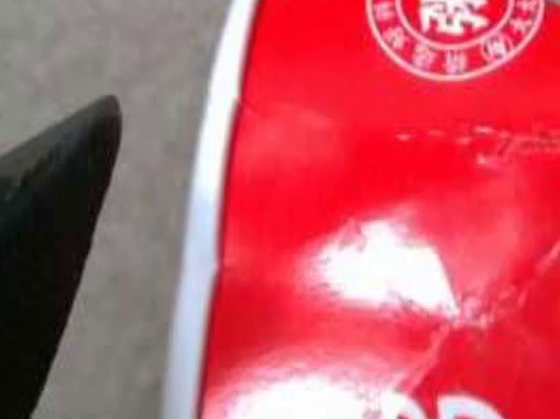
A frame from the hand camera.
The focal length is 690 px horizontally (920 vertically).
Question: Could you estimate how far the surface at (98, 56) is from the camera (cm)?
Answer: ~19.3 cm.

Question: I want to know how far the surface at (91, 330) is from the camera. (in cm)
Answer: ~16.8 cm.

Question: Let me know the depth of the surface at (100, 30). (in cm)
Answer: ~19.6 cm.

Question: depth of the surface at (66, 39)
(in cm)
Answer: ~19.4 cm.

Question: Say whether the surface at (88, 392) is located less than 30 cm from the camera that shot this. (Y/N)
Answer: Y.

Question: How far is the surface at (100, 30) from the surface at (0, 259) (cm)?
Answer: ~11.6 cm.

